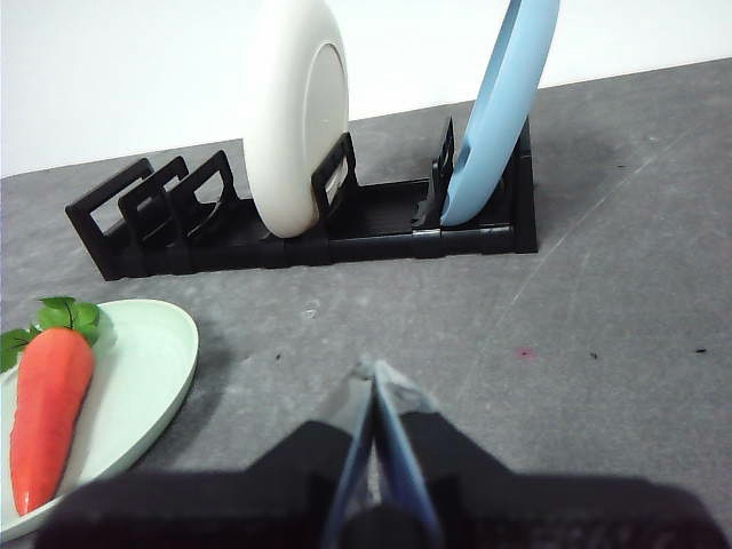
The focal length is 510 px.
Input: Is the width of the carrot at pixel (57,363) over 2.3 inches?
Output: No.
Input: Which way must the carrot move to be centred horizontally in the photo, right or left?
Output: right
